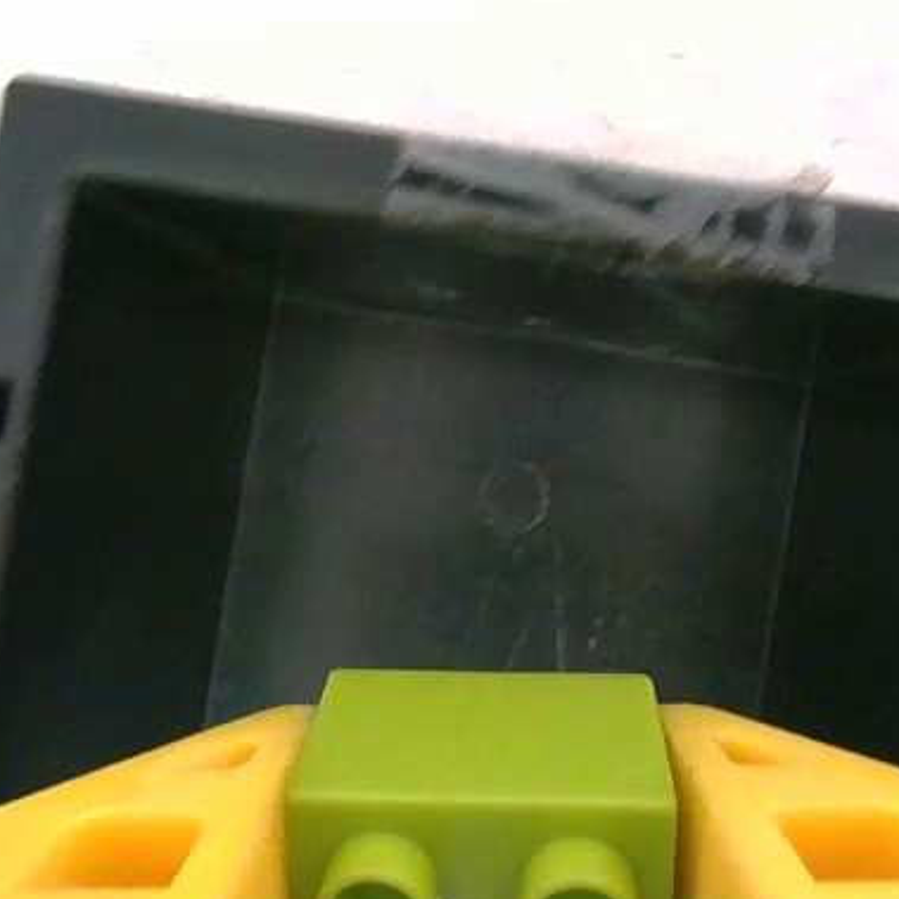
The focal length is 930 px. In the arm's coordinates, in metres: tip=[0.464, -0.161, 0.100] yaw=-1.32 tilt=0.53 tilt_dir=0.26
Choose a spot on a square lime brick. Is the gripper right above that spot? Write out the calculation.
Square lime brick: pixel (496, 810)
Going straight down, the gripper lands at: (487, 756)
Gap right in the picture ~ 0.001 m
Gap up in the picture ~ 0.003 m
Picture right, in the arm's axes = (cos(yaw), sin(yaw)) = (cos(-1.32), sin(-1.32)) = (0.248, -0.969)
Picture up, in the arm's axes = (-sin(yaw), cos(yaw)) = (0.969, 0.248)
Move = gap right * picture right + gap up * picture up = 0.001 * (0.248, -0.969) + 0.003 * (0.969, 0.248) = (0.003, 0.000) m
New position = tip + move = (0.464, -0.161) + (0.003, 0.000) = (0.467, -0.161) m
Length of the move = sqrt(0.003**2 + 0.000**2) = 0.003 m
Lined up (within 0.02 m)? 0.003 < 0.02, so yes
